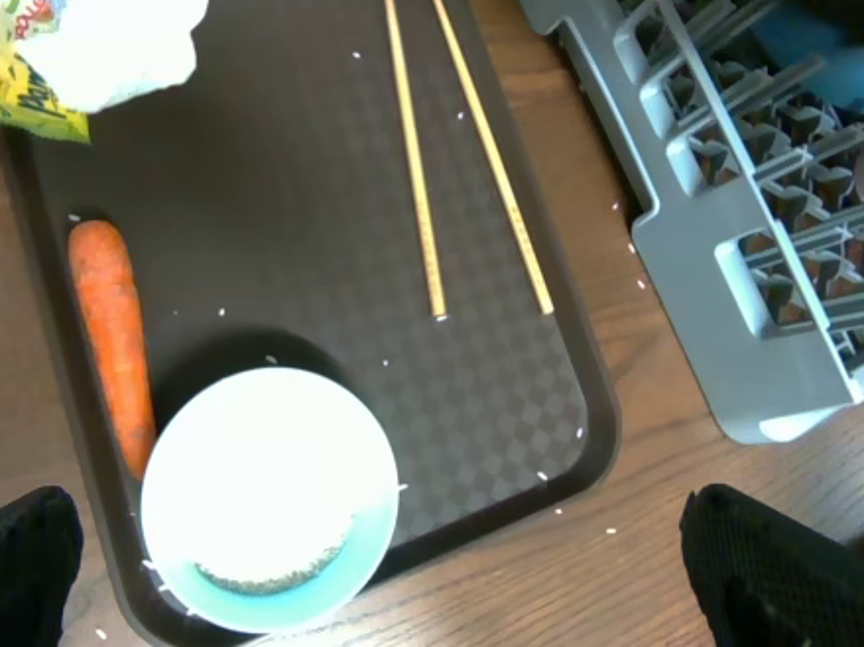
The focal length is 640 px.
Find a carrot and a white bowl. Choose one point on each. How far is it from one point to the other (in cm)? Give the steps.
Carrot: pixel (97, 246), depth ≈ 31.9 cm
White bowl: pixel (272, 443), depth ≈ 33.1 cm
Gap in the image plane ≈ 13.3 cm
Depth gap = 33.1 - 31.9 = 1.2 cm
Distance = sqrt(gap in the image plane^2 + depth gap^2) = sqrt(13.3^2 + 1.2^2) = 13.4 cm
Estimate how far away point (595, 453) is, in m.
0.401
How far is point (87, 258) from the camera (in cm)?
31.7
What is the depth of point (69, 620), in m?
0.307
